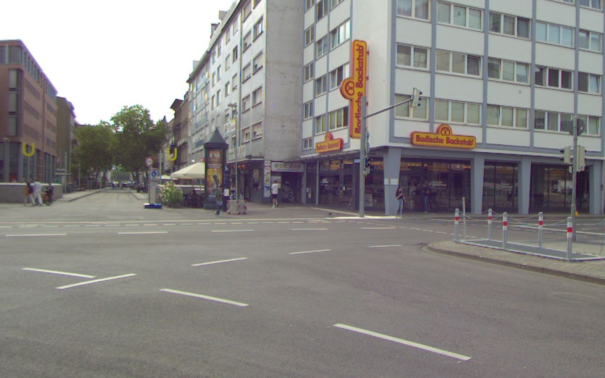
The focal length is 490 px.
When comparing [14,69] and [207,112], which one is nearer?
[207,112]

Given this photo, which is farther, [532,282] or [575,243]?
[575,243]

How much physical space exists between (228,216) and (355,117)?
990 centimetres

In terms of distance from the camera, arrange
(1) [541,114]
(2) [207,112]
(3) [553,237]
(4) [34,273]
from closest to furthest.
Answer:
(4) [34,273] → (3) [553,237] → (1) [541,114] → (2) [207,112]

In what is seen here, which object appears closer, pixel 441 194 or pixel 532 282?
pixel 532 282

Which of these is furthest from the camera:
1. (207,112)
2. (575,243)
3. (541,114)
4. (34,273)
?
(207,112)

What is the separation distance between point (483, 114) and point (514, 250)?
19483 mm

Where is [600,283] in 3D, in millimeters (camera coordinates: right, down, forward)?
(5519, 1679, 8731)

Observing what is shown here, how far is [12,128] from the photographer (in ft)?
230

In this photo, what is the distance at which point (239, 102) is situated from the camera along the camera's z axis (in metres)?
47.3

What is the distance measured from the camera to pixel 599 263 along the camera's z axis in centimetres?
1016

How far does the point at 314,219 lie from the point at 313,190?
52.2 ft

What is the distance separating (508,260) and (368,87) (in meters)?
19.5

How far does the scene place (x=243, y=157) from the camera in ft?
131

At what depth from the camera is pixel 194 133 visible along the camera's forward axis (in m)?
77.0

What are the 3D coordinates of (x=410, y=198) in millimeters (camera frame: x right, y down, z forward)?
(7347, 609, 32845)

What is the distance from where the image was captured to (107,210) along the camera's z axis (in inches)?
1083

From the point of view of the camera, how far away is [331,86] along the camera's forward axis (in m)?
34.4

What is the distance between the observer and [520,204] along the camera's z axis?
1233 inches

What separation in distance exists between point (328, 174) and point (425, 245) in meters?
28.2

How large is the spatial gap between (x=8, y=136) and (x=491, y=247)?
73547mm

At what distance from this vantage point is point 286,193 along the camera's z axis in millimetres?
42121

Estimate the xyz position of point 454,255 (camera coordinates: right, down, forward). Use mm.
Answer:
(3826, 1610, 12067)
